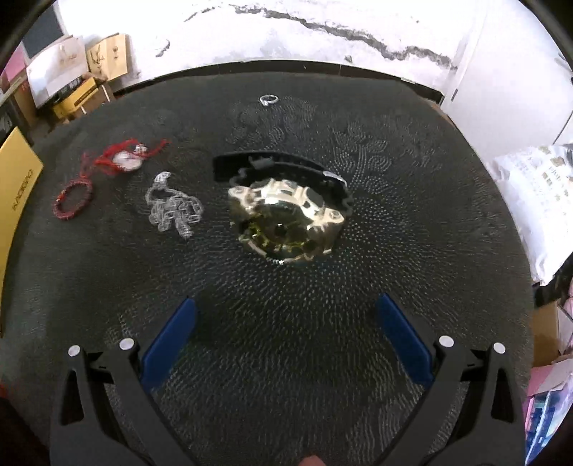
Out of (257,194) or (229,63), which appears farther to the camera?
(229,63)

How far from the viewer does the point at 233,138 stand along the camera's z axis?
17.3 centimetres

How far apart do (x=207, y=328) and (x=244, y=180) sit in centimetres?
8.2

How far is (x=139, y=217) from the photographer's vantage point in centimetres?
13.6

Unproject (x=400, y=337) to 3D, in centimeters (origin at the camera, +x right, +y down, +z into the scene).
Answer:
(5.0, 4.6, 8.1)

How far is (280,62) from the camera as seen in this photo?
1.078 m

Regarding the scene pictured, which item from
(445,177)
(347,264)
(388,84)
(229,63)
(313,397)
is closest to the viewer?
(313,397)

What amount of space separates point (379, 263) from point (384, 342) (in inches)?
1.89

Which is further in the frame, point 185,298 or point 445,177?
point 445,177

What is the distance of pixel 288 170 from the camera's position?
0.120 metres

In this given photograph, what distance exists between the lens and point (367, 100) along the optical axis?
22.0 centimetres

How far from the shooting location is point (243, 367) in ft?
0.319

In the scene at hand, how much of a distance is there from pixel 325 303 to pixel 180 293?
0.083 m

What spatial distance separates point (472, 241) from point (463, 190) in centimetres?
5.7

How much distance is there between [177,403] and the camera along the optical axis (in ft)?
0.274

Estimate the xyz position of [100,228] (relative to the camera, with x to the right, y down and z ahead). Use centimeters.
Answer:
(-15.3, -0.6, 13.1)

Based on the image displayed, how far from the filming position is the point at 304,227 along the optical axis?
0.096m
